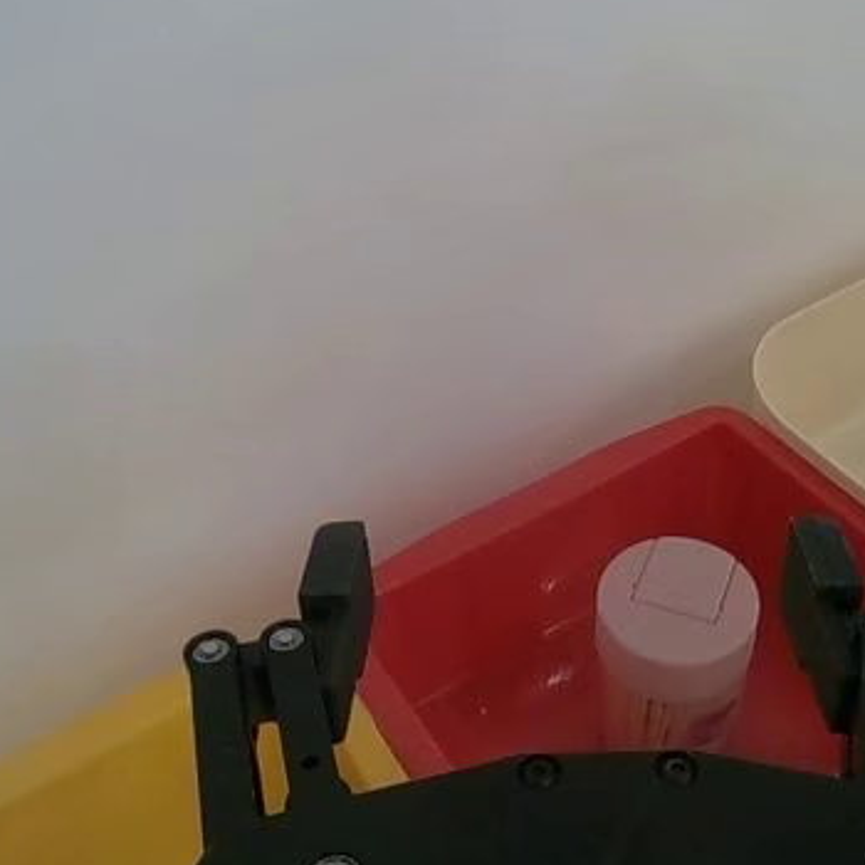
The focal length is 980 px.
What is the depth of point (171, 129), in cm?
25.8
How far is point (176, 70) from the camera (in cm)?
25.1
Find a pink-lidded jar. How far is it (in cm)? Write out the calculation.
Position in the image: (675, 599)
Edge pixels: (596, 641), (751, 645)
Size in the image = √((751 − 596)² + (645 − 641)²) = 155 px
Actual size ≈ 4.7 cm
Distance from the camera = focal length × actual size ÷ size in the image = 980 × 4.7 ÷ 155 = 29.7 cm
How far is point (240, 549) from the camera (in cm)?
34.9
